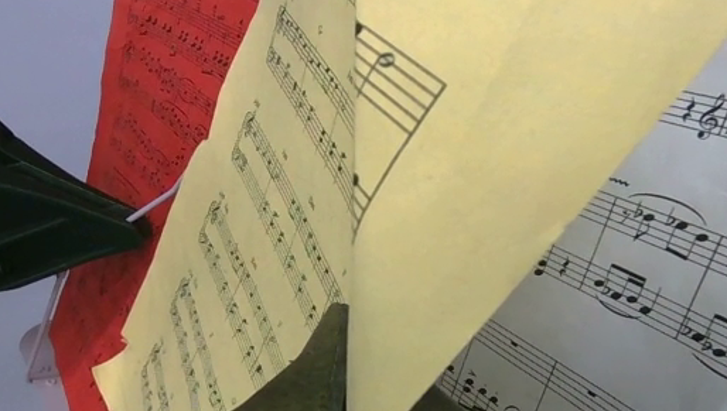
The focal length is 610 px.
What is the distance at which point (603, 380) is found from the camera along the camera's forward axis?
137 millimetres

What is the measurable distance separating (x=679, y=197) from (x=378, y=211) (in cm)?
7.6

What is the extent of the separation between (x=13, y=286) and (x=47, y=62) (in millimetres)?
431

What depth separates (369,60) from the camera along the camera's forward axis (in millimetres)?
90

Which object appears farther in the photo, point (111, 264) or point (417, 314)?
point (111, 264)

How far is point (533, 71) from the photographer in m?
0.08

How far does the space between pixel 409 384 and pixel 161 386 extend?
0.21m

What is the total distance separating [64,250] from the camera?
0.965ft

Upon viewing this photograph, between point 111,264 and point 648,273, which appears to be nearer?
point 648,273

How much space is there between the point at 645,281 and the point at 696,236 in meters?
0.01

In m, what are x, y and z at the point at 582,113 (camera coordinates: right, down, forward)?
(0.027, -0.011, 0.077)

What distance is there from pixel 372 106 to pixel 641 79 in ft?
0.12

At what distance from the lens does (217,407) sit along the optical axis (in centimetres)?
21.8

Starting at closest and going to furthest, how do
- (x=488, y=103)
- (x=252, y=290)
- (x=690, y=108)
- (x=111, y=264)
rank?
(x=488, y=103) → (x=690, y=108) → (x=252, y=290) → (x=111, y=264)

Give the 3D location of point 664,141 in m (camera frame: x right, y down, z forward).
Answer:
(0.064, -0.013, 0.131)

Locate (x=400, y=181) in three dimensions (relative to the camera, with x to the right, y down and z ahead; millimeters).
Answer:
(5, -3, 86)

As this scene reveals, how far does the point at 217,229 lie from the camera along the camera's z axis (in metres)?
0.24

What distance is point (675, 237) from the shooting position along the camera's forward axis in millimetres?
128

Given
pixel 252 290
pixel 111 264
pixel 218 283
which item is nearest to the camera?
pixel 252 290

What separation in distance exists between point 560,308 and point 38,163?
0.26m

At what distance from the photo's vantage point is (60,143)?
692mm

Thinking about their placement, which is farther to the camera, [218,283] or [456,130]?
[218,283]

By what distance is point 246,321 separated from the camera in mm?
212
